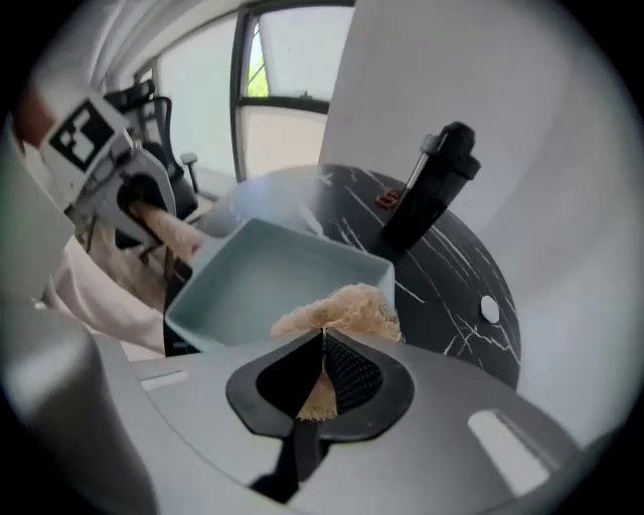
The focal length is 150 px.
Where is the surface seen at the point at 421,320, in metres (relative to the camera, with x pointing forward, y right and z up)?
(0.183, 0.136, -0.092)

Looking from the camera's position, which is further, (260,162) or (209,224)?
(260,162)

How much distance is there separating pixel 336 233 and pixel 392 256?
10.5 cm

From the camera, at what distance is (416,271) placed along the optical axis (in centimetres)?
23.9

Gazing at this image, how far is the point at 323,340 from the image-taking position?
10.2cm

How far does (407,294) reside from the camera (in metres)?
0.206

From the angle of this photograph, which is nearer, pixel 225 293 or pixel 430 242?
pixel 225 293

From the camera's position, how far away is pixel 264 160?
1.201 m

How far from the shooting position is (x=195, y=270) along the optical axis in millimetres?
129

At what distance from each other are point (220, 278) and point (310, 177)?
0.335m

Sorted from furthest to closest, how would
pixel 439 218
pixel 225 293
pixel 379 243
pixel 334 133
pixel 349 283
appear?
1. pixel 334 133
2. pixel 439 218
3. pixel 379 243
4. pixel 349 283
5. pixel 225 293

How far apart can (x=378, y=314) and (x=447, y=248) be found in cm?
32.2

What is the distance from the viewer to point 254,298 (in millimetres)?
156

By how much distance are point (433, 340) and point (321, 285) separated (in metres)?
0.173

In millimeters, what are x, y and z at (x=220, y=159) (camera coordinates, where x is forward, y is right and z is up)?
(1291, -1099, 1022)

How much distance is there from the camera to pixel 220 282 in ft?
0.506

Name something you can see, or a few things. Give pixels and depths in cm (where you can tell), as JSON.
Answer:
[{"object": "tan scrubbing cloth", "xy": [342, 310], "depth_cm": 11.5}, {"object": "pale blue square pan", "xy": [271, 282], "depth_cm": 17.3}, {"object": "small white disc", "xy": [490, 310]}, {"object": "black bottle", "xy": [428, 191], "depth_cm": 18.7}]

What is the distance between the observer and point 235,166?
125.2 centimetres
